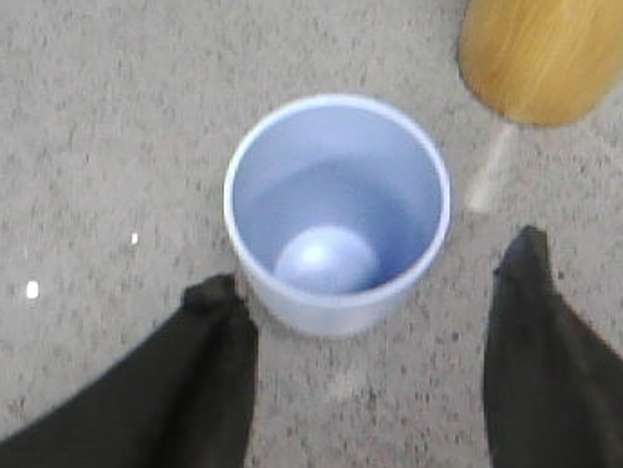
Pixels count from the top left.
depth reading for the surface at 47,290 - 0.40 m
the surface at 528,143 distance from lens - 0.43 m
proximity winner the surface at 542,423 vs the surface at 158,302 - the surface at 542,423
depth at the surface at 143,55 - 0.44 m
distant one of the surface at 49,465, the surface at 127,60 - the surface at 127,60
